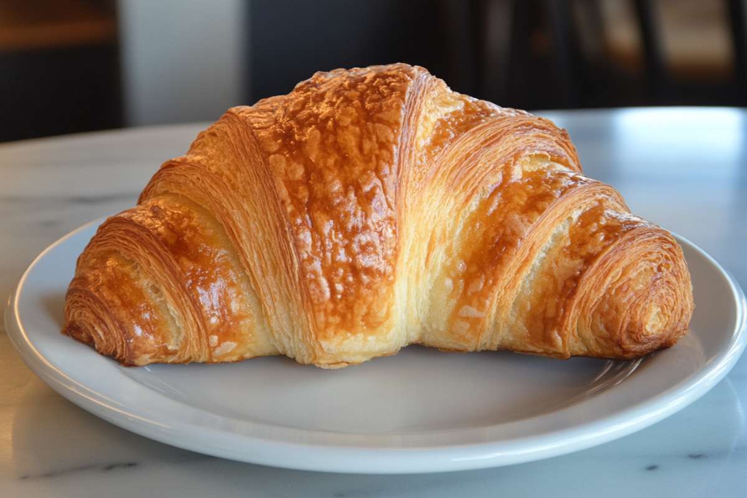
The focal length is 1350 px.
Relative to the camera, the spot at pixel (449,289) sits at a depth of 34.6 cm.
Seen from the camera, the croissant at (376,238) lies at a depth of 33.4 cm.
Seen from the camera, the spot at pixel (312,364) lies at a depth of 34.1 cm.
